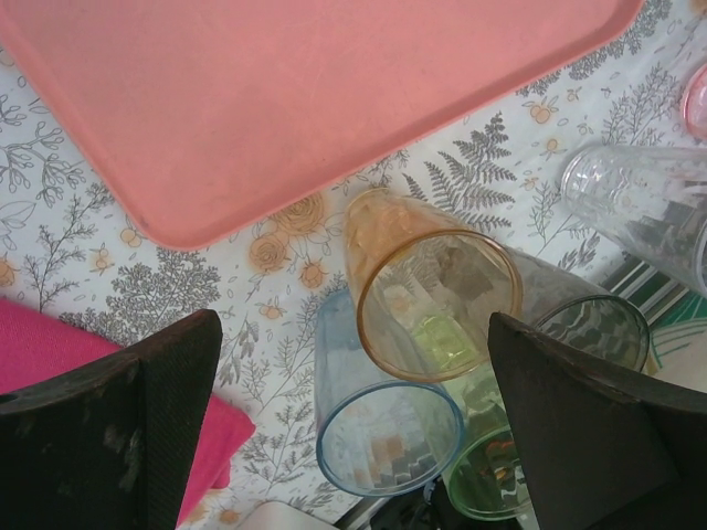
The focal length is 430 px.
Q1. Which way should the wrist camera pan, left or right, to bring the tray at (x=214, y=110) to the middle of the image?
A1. left

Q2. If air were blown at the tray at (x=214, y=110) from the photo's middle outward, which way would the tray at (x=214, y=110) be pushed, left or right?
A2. left

